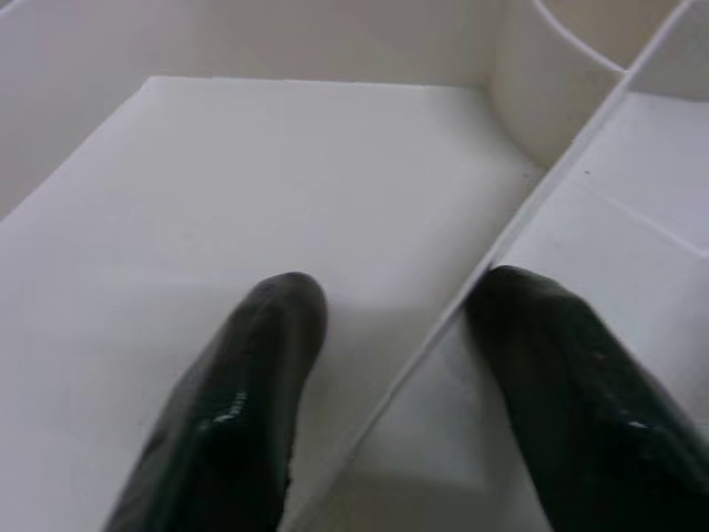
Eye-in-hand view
Looking through the camera, the spot at (228,428) is about 6 centimeters away.
From the viewpoint of this photo, the spot at (435,143) is 14 centimeters away.
The estimated distance from the spot at (362,140) to the spot at (228,428) is 11 centimeters.
